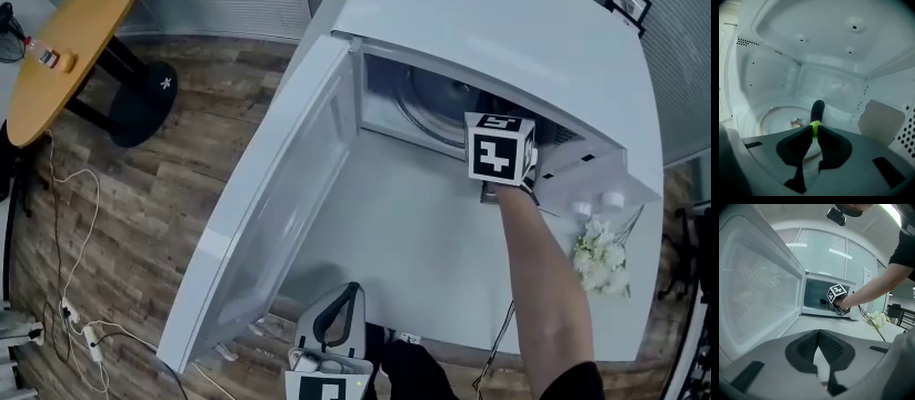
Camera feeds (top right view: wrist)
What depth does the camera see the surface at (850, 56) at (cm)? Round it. The surface at (850, 56) sits 11 centimeters from the camera.
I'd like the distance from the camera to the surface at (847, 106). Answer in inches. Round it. Measured from the camera, the surface at (847, 106) is 8 inches away.
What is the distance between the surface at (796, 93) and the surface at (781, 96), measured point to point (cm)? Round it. The real-world distance between the surface at (796, 93) and the surface at (781, 96) is approximately 7 centimeters.
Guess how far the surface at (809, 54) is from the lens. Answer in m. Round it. Measured from the camera, the surface at (809, 54) is 0.16 meters away.
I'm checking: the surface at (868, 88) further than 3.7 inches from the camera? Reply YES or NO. YES
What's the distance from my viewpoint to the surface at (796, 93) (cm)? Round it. The surface at (796, 93) lies at roughly 28 centimeters from the camera.
